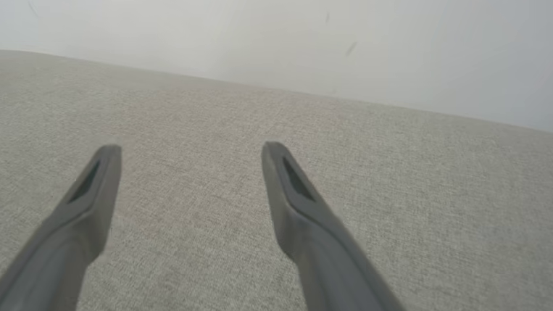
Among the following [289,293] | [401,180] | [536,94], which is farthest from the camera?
[536,94]

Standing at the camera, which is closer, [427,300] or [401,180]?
[427,300]

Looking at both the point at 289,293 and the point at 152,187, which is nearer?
the point at 289,293

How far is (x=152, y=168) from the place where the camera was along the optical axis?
0.218m

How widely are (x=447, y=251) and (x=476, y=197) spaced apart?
0.050m

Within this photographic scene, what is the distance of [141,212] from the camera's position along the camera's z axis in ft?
0.604

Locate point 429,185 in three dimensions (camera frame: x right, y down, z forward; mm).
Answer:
(85, 17, 221)

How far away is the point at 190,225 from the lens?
179mm

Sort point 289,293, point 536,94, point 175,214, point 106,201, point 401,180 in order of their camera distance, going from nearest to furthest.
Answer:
point 106,201, point 289,293, point 175,214, point 401,180, point 536,94

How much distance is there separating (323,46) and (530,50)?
21.3cm

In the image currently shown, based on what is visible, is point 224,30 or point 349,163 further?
point 224,30

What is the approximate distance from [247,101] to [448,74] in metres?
0.262

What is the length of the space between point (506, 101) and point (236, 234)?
39.7 cm

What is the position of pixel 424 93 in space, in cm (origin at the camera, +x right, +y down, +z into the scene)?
(17.6, -7.7, 46.9)

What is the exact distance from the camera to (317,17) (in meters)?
0.459

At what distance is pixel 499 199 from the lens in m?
0.214

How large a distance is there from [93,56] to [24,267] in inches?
25.28

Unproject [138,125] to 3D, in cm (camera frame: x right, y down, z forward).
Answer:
(-10.9, -2.5, 26.6)

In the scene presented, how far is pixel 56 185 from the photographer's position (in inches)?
7.79

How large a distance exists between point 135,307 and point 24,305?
93mm

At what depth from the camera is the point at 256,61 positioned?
0.511 meters

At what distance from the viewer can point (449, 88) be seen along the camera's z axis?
0.457 m

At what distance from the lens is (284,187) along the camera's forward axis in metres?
0.094
